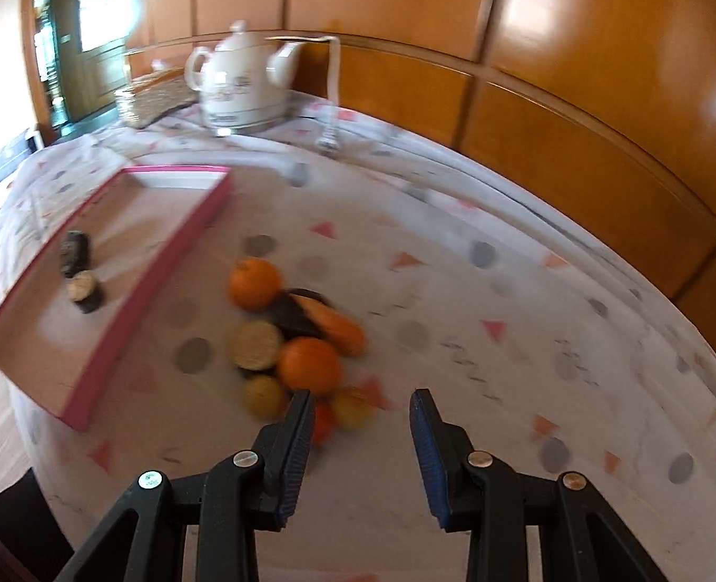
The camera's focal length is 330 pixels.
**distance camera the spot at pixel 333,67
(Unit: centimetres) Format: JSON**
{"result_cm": 34.9}

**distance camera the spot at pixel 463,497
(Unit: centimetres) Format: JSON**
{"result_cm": 6.3}

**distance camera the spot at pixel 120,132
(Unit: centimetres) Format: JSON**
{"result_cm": 50.5}

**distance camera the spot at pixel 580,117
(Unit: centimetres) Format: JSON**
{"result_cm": 27.8}

